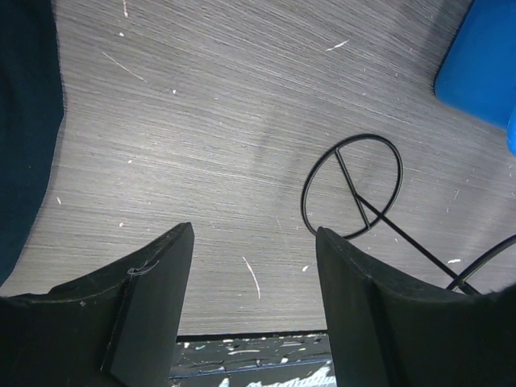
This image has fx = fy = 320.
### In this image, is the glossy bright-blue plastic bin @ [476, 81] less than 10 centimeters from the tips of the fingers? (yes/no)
No.

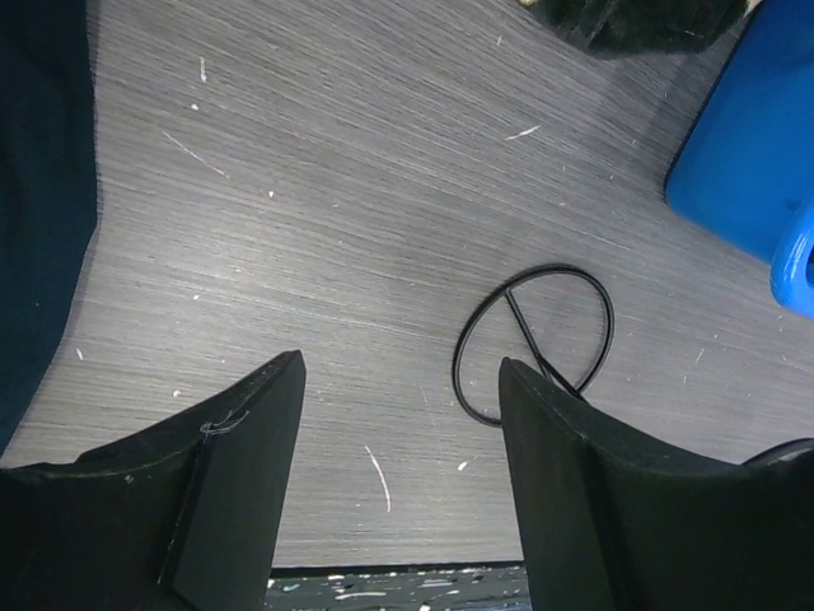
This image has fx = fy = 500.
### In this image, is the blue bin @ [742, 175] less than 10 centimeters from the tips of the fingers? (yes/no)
No.

